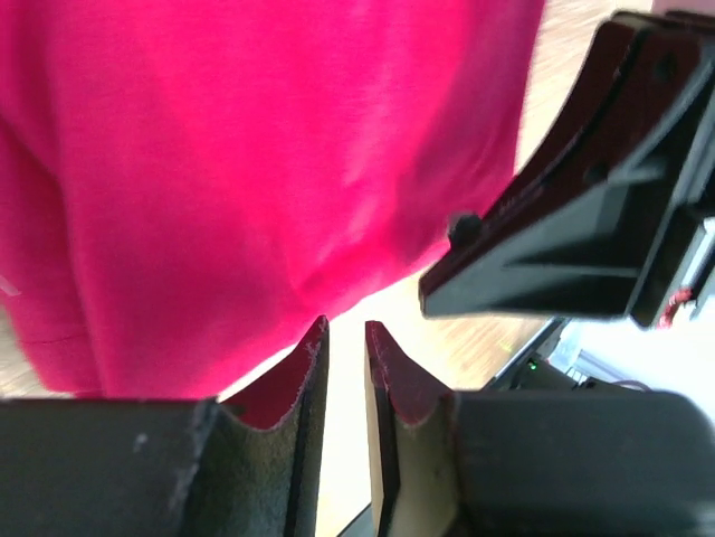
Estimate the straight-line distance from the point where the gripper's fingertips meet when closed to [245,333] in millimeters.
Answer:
38

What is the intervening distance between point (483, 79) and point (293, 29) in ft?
0.321

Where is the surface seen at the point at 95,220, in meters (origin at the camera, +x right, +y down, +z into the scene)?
(-0.068, -0.013, 0.113)

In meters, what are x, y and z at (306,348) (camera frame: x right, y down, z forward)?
(-0.013, 0.020, 0.114)

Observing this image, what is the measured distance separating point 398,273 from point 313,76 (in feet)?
0.323

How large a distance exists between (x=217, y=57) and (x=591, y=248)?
144mm

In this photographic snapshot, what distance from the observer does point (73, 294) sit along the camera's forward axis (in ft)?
0.405

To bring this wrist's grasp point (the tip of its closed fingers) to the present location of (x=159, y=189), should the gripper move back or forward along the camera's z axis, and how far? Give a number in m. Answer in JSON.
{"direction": "back", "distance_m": 0.030}

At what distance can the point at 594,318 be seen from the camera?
17.4 cm

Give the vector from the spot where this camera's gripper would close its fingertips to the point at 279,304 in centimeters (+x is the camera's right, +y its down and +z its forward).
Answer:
(-2.6, -0.6, 1.3)

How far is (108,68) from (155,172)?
2.7 centimetres

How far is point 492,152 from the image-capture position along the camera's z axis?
216 mm

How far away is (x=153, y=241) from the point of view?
124 mm

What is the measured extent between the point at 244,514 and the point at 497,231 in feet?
0.463

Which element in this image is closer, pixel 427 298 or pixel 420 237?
pixel 427 298

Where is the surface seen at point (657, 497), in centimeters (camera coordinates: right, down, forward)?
(2.1, 1.6, 3.0)

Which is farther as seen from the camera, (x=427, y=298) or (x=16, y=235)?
(x=427, y=298)

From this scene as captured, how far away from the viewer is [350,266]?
0.595 feet

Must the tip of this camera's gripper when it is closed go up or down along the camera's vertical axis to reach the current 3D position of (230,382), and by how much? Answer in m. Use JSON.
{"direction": "down", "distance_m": 0.024}

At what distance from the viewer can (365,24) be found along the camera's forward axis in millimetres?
141

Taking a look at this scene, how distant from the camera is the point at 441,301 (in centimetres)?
17.7

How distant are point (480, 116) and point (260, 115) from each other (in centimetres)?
11.2

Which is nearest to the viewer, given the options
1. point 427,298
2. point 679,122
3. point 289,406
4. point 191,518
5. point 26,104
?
point 191,518

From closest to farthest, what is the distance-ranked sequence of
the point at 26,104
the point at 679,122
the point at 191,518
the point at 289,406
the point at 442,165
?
the point at 191,518, the point at 289,406, the point at 26,104, the point at 679,122, the point at 442,165

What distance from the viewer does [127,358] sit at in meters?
0.132

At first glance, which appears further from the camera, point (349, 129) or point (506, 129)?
point (506, 129)

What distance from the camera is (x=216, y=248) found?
136 millimetres
